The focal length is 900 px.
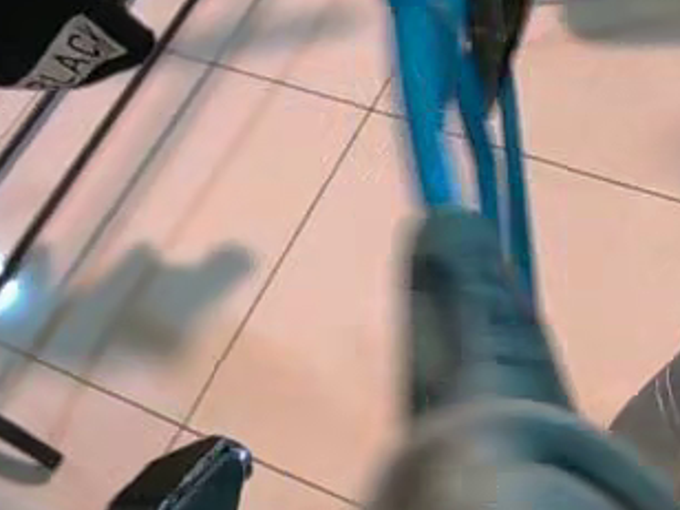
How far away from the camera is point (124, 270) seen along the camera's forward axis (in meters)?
1.23

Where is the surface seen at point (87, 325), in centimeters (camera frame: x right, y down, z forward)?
(-32.5, 9.4, 119.4)

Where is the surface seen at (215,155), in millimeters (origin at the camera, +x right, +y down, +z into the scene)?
(-173, -137, 1314)

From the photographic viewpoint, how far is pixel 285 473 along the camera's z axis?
1.03 meters

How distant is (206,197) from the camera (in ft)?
4.19

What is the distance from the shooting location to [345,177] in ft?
4.09

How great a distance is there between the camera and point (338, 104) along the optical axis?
1.32m

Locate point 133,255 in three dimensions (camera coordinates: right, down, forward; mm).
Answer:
(-274, 3, 1243)

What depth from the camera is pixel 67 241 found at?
1.28m

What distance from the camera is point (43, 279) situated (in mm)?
1249

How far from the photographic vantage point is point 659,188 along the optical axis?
1.14 meters

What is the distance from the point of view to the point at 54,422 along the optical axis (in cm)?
112.3
